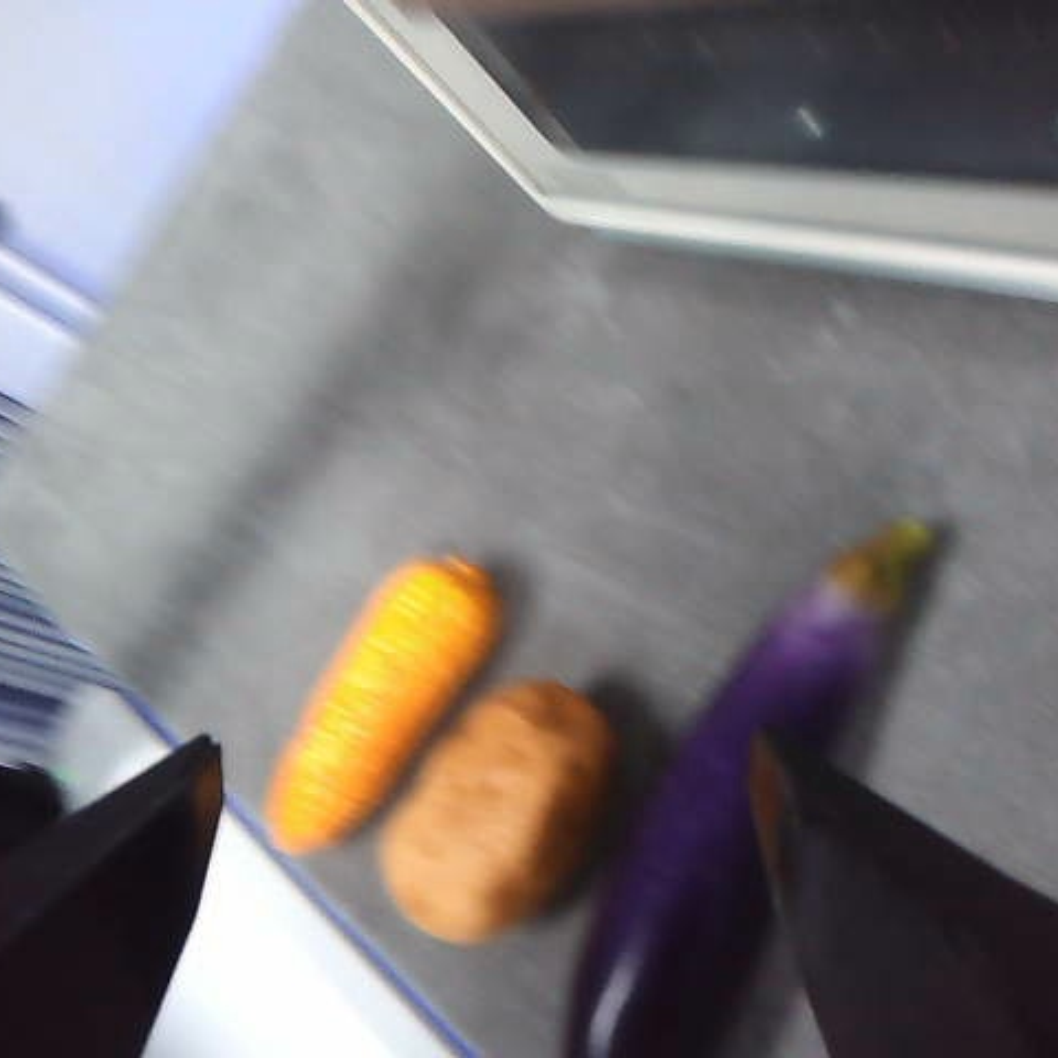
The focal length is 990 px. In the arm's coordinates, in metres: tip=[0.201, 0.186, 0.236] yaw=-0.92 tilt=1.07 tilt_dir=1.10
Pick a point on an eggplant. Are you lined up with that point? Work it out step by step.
Eggplant: at (679, 915)
Where the gripper would land if lowered straight down: (977, 962)
Error right in the picture ≈ -0.071 m
Error up in the picture ≈ 0.014 m
Picture right, in the arm's axes = (cos(yaw), sin(yaw)) = (cos(-0.92), sin(-0.92)) = (0.606, -0.796)
Picture up, in the arm's axes = (-sin(yaw), cos(yaw)) = (0.796, 0.606)
Move = error right * picture right + error up * picture up = -0.071 * (0.606, -0.796) + 0.014 * (0.796, 0.606) = (-0.032, 0.065) m
New position = tip + move = (0.201, 0.186) + (-0.032, 0.065) = (0.169, 0.251) m
Length of the move = sqrt((-0.032)^2 + 0.065^2) = 0.072 m
Lined up (within 0.02 m)? 0.072 >= 0.02, so no
